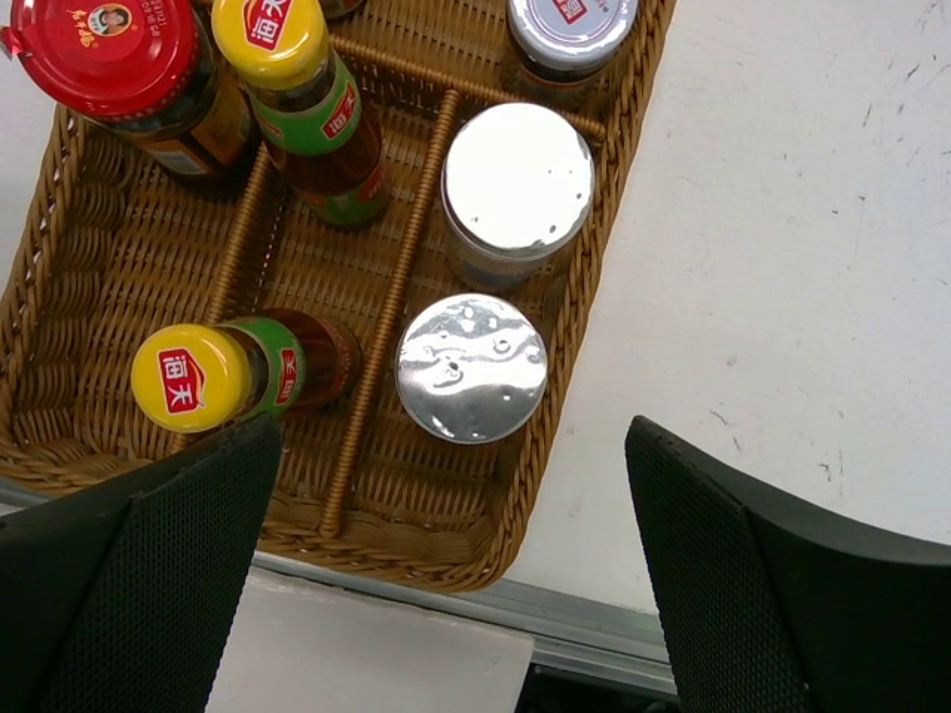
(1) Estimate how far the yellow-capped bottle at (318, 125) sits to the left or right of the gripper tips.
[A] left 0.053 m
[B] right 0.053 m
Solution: A
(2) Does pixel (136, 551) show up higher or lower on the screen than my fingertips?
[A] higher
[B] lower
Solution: B
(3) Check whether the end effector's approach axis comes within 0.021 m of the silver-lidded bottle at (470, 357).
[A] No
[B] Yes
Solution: A
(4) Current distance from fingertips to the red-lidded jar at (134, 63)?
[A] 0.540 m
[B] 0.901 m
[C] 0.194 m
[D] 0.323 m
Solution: C
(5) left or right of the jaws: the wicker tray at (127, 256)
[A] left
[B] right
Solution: A
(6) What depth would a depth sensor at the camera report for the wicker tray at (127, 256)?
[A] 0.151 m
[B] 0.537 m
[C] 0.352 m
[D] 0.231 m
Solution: C
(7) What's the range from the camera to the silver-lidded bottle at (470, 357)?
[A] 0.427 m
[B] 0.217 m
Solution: B
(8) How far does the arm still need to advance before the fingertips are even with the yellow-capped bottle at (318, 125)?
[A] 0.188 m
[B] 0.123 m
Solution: B
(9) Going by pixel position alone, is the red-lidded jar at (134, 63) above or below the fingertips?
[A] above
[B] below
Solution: A
